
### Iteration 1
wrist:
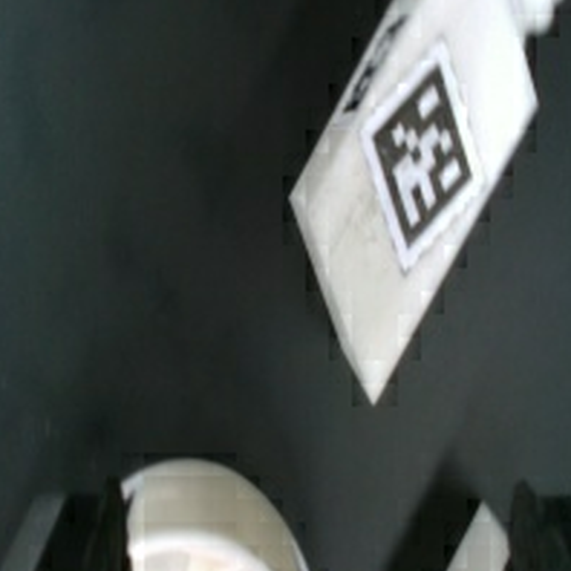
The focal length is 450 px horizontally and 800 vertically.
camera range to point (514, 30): 11.7 cm
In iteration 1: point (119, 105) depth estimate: 14.2 cm
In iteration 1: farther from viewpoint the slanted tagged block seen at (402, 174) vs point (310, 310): point (310, 310)

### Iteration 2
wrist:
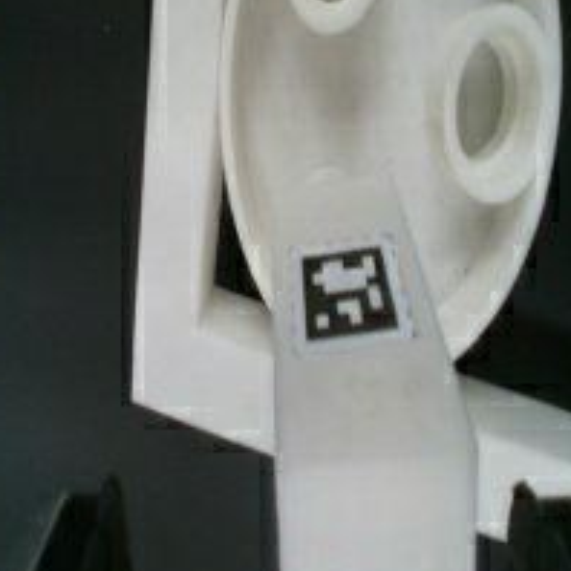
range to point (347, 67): 15.8 cm

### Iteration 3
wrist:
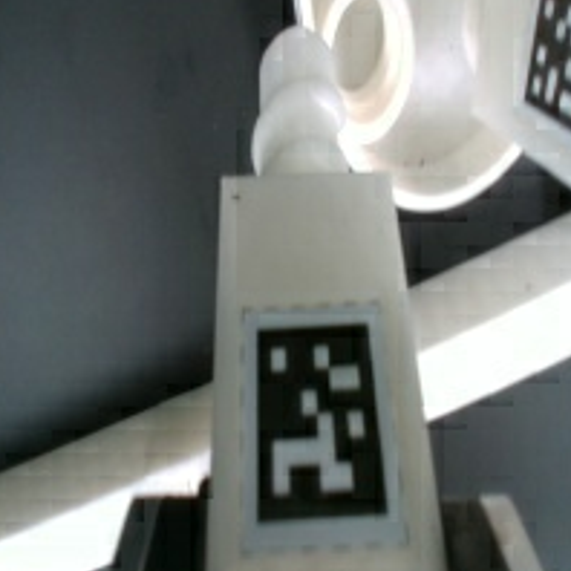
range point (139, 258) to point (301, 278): 13.3 cm

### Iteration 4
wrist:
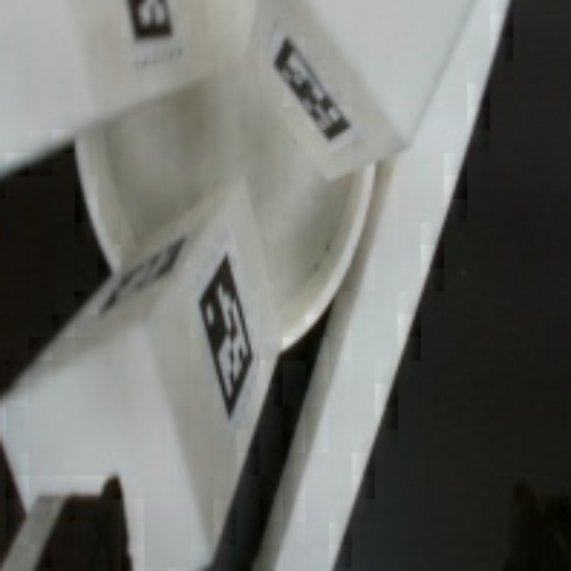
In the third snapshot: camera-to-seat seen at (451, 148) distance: 18.4 cm
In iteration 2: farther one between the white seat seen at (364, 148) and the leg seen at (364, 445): the white seat
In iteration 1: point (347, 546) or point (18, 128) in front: point (18, 128)
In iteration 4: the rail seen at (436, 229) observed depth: 15.7 cm
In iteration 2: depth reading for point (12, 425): 19.3 cm
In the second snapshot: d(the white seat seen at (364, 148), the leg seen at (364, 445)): 9.3 cm
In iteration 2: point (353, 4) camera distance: 13.6 cm
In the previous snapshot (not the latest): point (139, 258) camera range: 19.7 cm
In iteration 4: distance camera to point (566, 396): 20.1 cm
